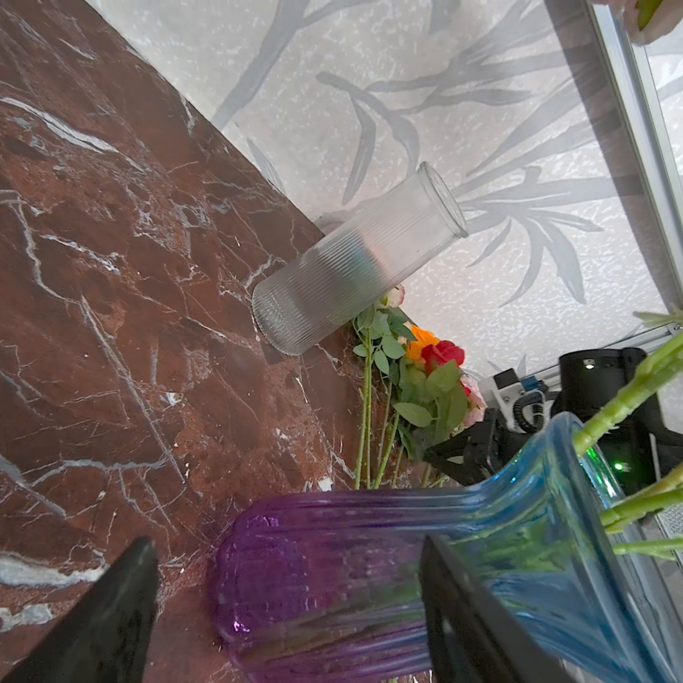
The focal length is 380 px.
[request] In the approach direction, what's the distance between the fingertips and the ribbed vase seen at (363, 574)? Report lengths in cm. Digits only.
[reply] 5.9
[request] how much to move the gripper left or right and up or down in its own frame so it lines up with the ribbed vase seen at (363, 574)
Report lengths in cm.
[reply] 3.9 to the right, 9.4 down
